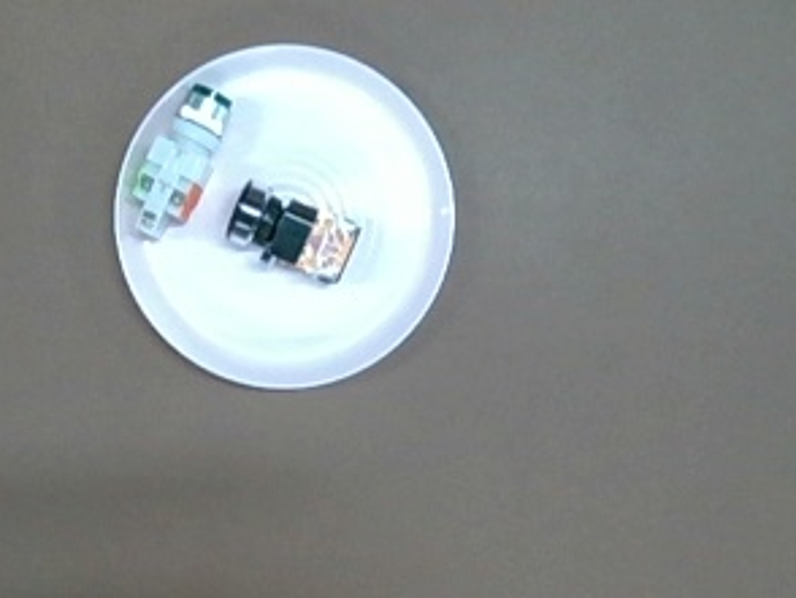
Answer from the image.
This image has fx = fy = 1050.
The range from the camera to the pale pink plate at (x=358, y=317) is 58.9 cm.
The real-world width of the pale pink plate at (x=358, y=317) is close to 18.6 cm.
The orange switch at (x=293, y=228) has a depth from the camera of 55.9 cm.
